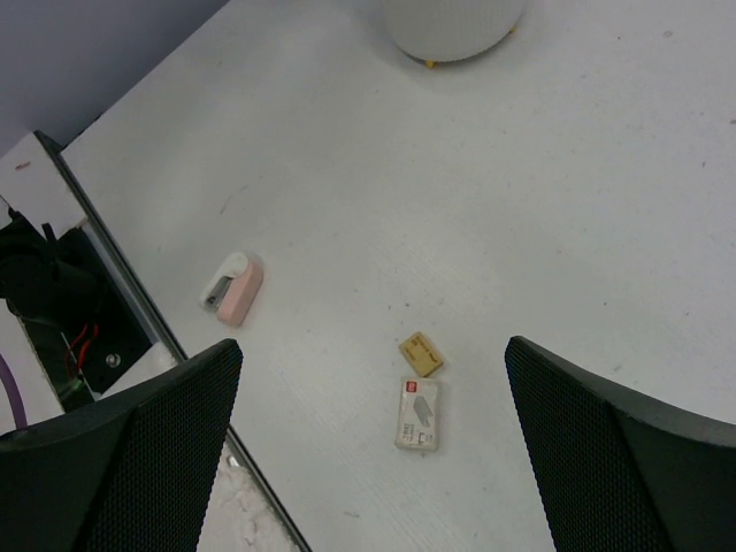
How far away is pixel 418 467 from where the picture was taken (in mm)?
348

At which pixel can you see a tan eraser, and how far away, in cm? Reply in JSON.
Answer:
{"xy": [421, 353], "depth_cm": 36.5}

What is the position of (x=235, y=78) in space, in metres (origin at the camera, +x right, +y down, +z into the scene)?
(-0.172, -0.247, 0.543)

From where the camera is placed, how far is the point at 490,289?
1.242 ft

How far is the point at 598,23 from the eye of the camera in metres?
0.436

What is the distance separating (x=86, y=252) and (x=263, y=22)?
13.80 inches

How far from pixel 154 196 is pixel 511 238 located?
0.396 metres

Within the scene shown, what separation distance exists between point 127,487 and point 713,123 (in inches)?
18.58

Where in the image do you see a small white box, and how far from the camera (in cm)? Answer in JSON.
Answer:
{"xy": [416, 413], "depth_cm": 34.6}

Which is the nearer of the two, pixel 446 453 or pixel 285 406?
pixel 446 453

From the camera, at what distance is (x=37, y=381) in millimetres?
466

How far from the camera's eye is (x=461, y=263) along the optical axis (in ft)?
1.289

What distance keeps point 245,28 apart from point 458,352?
0.489 m

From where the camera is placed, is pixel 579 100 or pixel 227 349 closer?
pixel 227 349

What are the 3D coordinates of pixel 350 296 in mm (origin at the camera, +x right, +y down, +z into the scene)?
(-24, 12, 410)

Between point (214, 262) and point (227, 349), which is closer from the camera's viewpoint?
point (227, 349)

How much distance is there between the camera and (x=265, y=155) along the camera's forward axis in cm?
49.1

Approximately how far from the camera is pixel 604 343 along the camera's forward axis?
34.2 cm

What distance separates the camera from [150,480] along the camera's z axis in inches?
3.51
